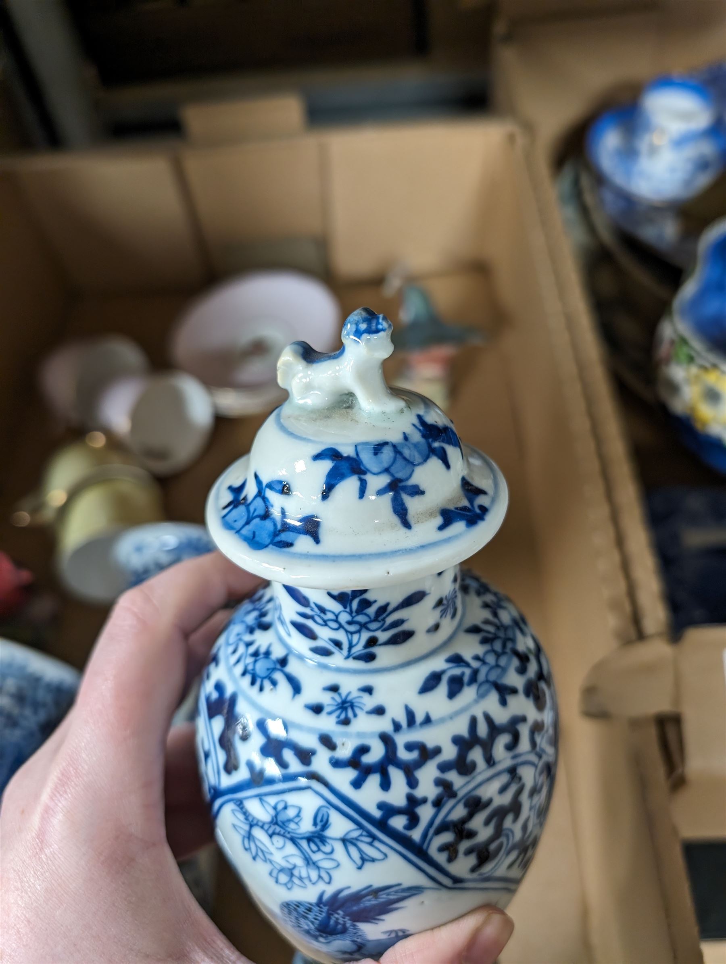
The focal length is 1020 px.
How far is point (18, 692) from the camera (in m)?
0.511
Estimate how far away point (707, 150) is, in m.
0.703
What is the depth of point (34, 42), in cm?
76.7
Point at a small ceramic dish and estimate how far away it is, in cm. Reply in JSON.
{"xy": [252, 334], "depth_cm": 78.5}
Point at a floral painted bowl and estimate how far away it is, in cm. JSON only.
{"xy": [157, 548], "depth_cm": 58.9}
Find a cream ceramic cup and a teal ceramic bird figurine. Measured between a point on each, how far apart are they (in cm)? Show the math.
Cream ceramic cup: at (102, 531), depth ≈ 63.3 cm
Teal ceramic bird figurine: at (428, 344), depth ≈ 71.6 cm
Offset in the image plane ≈ 24.4 cm
Depth offset = 71.6 − 63.3 = 8.3 cm
Distance = √(offset in the image plane² + depth offset²) = √(24.4² + 8.3²) = 25.8 cm
